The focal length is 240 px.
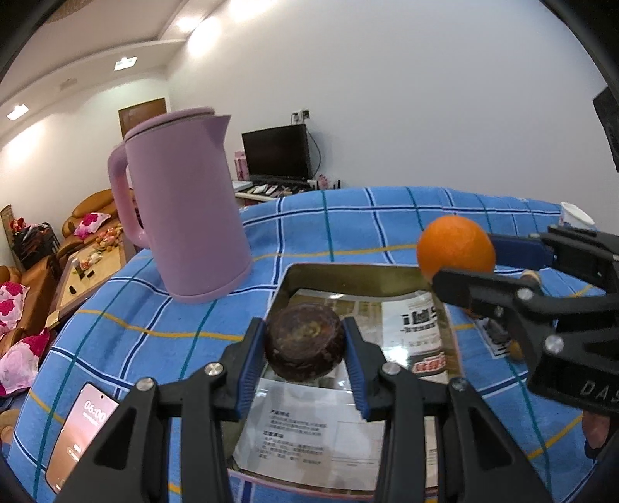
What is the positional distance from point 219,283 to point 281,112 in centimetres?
194.2

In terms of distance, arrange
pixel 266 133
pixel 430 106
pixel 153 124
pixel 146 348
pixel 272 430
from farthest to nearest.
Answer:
pixel 266 133
pixel 430 106
pixel 146 348
pixel 153 124
pixel 272 430

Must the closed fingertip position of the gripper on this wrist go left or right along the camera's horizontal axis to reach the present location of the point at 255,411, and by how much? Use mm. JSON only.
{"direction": "left", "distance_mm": 37}

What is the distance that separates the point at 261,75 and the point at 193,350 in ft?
7.516

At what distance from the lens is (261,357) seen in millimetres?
101

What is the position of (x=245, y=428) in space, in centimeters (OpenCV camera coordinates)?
(-4.4, 12.3, 14.3)

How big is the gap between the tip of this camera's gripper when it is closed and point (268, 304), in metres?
0.139

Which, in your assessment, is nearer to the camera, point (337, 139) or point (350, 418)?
point (350, 418)

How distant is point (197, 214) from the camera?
0.237 m

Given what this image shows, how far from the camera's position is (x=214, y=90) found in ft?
6.886

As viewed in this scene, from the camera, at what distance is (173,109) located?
2.918 metres

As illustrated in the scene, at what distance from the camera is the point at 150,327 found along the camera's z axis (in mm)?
239

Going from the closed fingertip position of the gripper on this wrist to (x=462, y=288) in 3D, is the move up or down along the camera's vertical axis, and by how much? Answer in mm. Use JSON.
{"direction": "up", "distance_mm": 24}

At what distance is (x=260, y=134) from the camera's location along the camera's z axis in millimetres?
1787

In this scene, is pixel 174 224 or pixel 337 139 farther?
pixel 337 139

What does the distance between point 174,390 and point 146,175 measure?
0.748 feet

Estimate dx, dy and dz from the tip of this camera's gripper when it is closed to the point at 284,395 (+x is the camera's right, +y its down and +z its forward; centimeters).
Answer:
(-1.4, 6.9, 3.6)

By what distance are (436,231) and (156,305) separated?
0.324 m

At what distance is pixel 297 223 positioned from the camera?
37.3cm

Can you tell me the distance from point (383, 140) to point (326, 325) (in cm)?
155.4

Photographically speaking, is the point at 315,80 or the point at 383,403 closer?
the point at 383,403

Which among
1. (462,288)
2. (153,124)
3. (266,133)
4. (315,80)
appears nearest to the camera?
(462,288)

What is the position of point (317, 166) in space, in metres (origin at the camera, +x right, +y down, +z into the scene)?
(0.112, -0.775, 1.767)

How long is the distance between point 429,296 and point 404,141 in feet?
4.522

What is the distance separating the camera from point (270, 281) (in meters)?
0.299

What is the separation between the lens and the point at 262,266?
0.333 metres

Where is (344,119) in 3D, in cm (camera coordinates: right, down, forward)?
(28.8, -101.2, 140.9)
